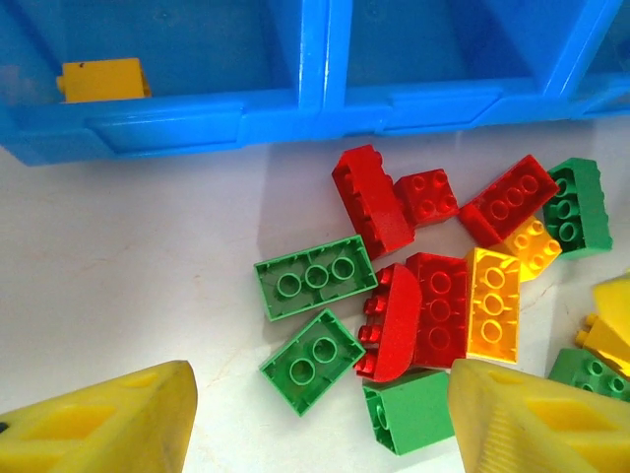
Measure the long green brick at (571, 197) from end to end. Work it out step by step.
Real span ≈ 6.6 cm
Opposite edges: (565, 162), (583, 257)
Apparent span = √((583 - 565)² + (257 - 162)²) = 97 px
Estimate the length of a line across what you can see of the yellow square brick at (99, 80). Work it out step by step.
Real span ≈ 4.5 cm
Opposite edges: (57, 84), (144, 77)
Apparent span = √((144 - 57)² + (84 - 77)²) = 87 px
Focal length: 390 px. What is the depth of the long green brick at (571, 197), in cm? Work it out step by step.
Distance from the camera = focal length · real span / apparent span = 390 · 6.6 / 97 = 26.5 cm
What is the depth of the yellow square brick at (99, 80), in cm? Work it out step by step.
Distance from the camera = focal length · real span / apparent span = 390 · 4.5 / 87 = 20.2 cm
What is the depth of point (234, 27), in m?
0.267
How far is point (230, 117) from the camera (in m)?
0.195
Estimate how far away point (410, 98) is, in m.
0.217
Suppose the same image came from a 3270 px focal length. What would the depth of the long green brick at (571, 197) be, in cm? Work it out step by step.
Distance from the camera = focal length · real span / apparent span = 3270 · 6.6 / 97 = 222.5 cm
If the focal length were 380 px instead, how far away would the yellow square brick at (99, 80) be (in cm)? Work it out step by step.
Distance from the camera = focal length · real span / apparent span = 380 · 4.5 / 87 = 19.7 cm
